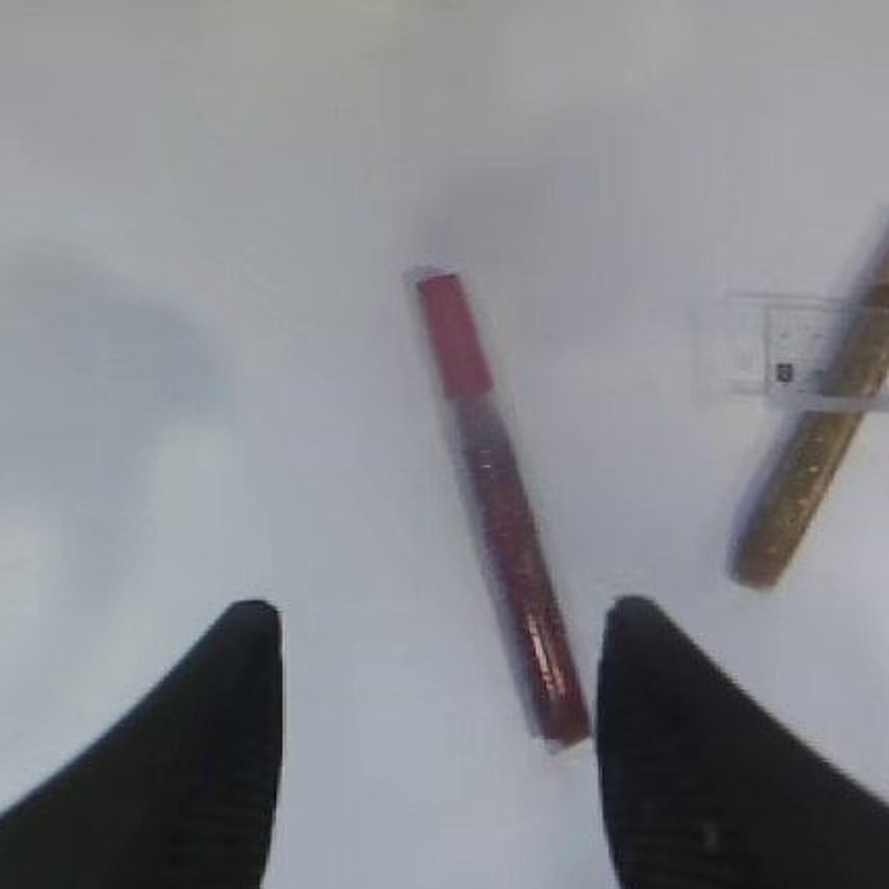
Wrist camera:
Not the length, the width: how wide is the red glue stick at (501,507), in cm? 1.6 cm, roughly.
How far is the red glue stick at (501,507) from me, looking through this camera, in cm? The depth is 26.7 cm.
